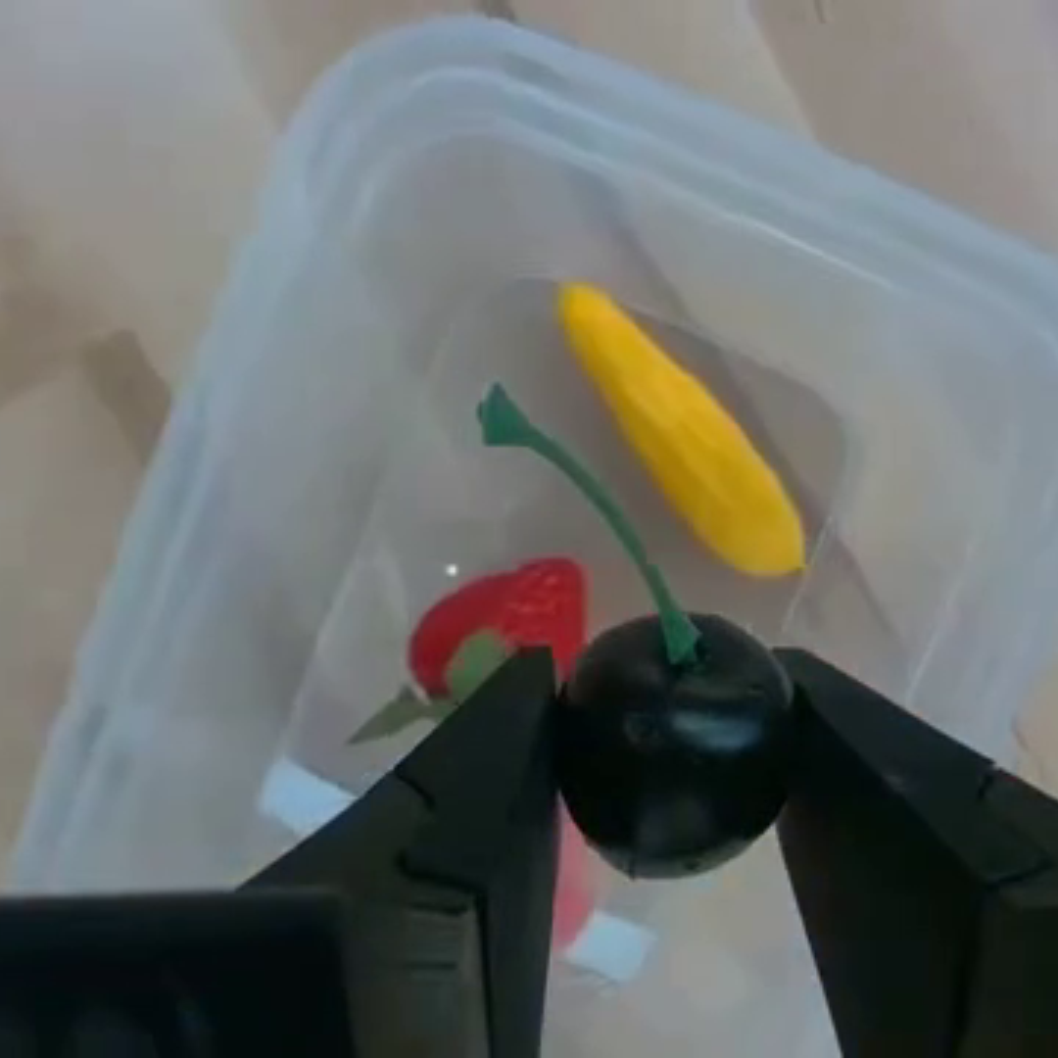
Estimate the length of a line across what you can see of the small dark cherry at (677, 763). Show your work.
Physical size ≈ 2.0 cm
Opposite edges: (677, 665), (677, 877)
Size in the image = 877 − 665 = 212 px
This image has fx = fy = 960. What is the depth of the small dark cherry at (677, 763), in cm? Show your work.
Distance from the camera = focal length × physical size / size in the image = 960 × 2.0 / 212 = 9.1 cm
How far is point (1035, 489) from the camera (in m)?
0.18
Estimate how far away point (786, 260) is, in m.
0.18
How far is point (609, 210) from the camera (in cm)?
17.8
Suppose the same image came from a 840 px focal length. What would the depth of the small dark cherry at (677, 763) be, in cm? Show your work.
Distance from the camera = focal length × physical size / size in the image = 840 × 2.0 / 212 = 7.9 cm
